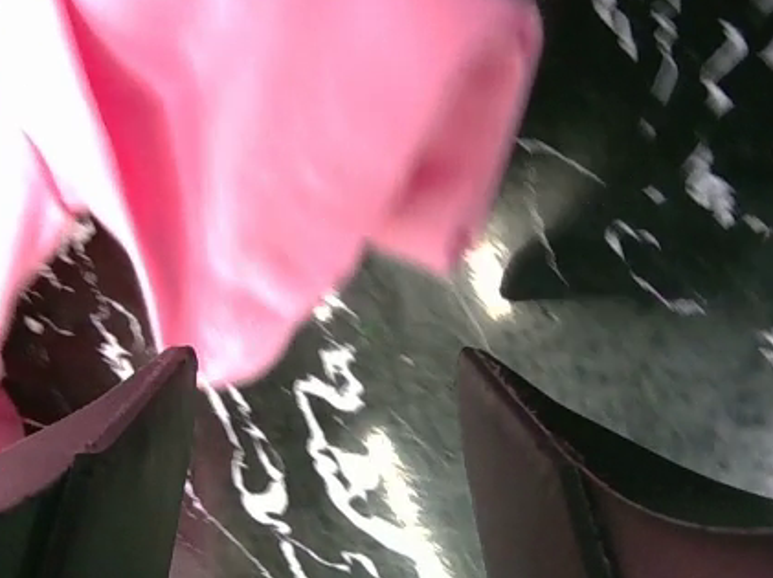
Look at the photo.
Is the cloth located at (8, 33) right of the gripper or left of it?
Left

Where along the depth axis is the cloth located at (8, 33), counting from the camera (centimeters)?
About 14.0cm

